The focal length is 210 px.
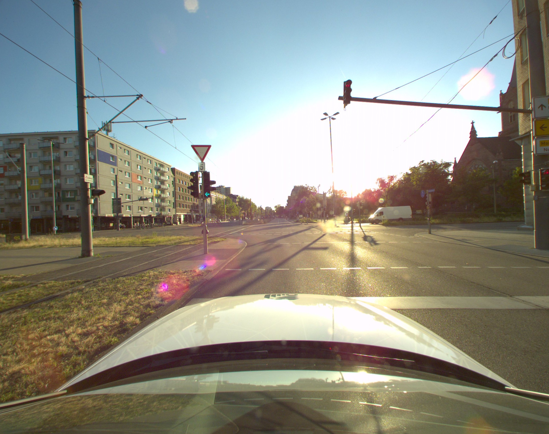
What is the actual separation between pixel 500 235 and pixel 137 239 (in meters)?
23.8

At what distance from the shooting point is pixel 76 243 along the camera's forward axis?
1290 cm

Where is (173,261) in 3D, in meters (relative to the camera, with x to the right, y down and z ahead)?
(-3.81, 1.63, 7.45)

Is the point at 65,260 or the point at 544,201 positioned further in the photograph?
the point at 544,201

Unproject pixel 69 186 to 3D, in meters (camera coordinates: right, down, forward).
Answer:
(-43.97, -6.00, 43.18)

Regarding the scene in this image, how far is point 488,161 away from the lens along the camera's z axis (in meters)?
63.5

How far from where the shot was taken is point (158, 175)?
6627 centimetres

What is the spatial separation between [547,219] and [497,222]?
6.28m

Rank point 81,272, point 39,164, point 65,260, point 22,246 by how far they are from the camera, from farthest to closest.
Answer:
point 39,164 → point 22,246 → point 65,260 → point 81,272

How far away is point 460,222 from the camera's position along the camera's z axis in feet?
84.3

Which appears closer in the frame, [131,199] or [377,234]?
[377,234]

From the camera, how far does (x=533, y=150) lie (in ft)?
26.4

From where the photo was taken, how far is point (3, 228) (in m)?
43.8

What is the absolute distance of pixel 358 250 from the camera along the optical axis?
897 centimetres

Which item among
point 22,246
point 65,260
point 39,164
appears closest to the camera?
point 65,260

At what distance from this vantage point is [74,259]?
848 centimetres

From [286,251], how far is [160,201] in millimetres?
69603

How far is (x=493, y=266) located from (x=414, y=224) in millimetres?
22671

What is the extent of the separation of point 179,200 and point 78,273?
77828 millimetres

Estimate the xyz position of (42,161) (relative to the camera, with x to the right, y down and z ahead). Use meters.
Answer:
(-49.82, -11.23, 43.35)

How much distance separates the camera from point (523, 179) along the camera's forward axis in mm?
8505

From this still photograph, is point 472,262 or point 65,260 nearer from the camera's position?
point 472,262

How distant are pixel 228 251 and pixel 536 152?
13102 mm
